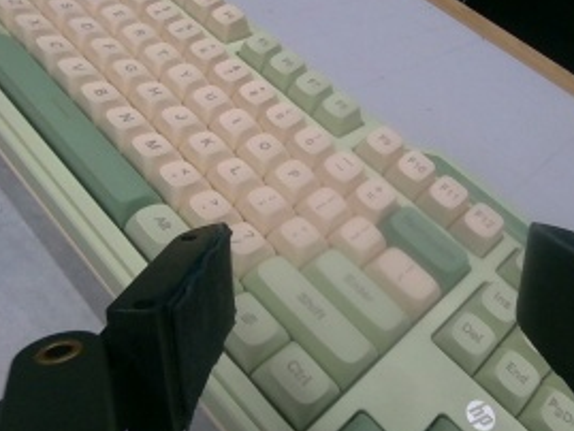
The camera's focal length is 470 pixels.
The real-world width of the Ctrl key at pixel (293, 380) is close to 2.2 cm.
Checking the keyboard at pixel (169, 126) against the green space bar at pixel (120, 190), the farther from the camera turns out to be the keyboard.
In this image, the depth of the Ctrl key at pixel (293, 380) is roughly 13.8 cm.
